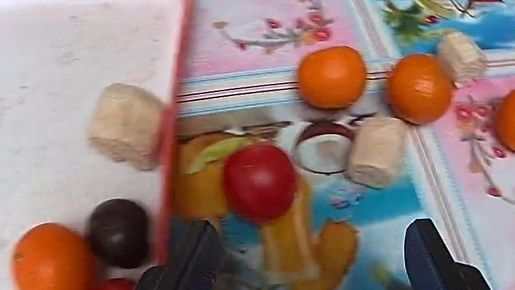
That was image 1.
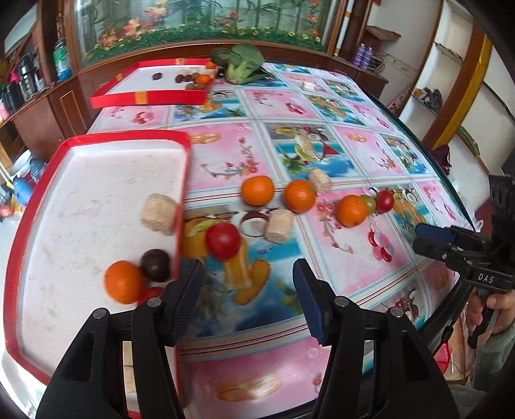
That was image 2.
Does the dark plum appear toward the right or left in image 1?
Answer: Left.
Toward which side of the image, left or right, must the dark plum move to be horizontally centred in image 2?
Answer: Right.
